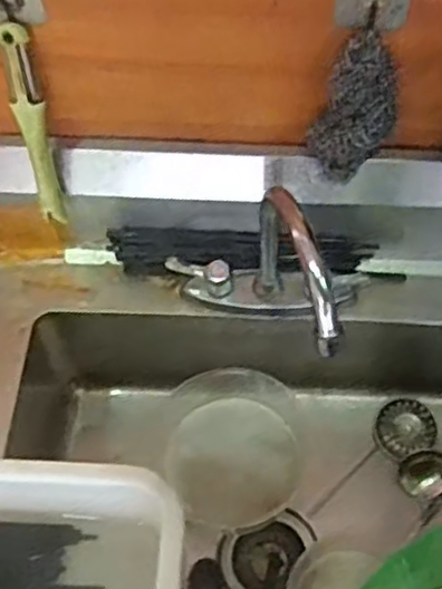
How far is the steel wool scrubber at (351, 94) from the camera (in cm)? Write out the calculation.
Edge pixels: (381, 33), (327, 178)
Actual size ≈ 13.4 cm
Size in pixels = √((381 - 327)² + (178 - 33)²) = 155 px
Focal length ≈ 730 px
Distance from the camera = focal length × actual size / size in pixels = 730 × 13.4 / 155 = 63.1 cm
